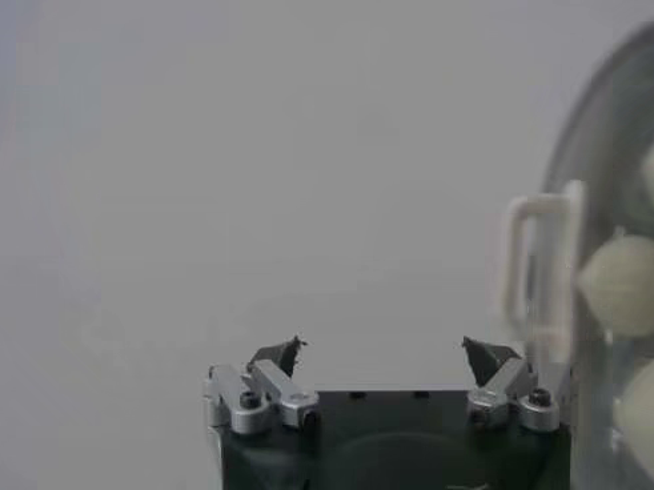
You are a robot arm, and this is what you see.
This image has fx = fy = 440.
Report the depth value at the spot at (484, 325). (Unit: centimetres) around 55.6 cm
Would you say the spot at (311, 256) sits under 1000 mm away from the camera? yes
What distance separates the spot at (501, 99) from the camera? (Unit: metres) around 0.555 m
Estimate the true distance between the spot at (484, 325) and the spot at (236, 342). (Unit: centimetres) around 32.5 cm
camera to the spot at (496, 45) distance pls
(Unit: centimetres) around 55.6 cm
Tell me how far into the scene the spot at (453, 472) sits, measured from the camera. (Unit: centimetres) around 12.7 cm
